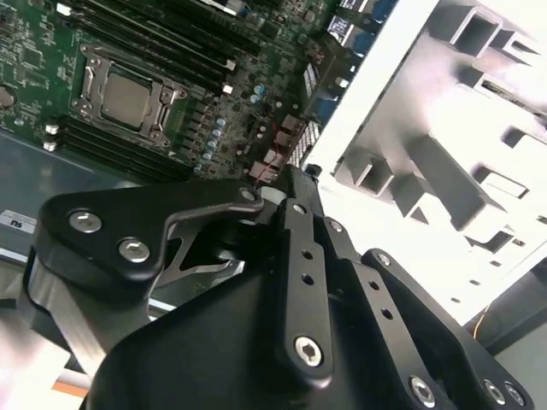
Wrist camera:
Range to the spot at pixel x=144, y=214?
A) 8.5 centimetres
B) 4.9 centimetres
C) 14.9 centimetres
A
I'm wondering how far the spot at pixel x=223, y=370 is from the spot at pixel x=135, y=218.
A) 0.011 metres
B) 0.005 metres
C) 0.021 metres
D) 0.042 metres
D
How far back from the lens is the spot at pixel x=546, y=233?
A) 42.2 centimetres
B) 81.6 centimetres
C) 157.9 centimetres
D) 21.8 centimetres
A
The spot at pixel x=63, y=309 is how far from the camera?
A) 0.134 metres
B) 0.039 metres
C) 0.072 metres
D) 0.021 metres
C
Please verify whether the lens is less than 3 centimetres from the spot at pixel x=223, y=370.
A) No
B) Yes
A
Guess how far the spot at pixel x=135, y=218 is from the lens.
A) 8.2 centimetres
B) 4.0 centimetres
A
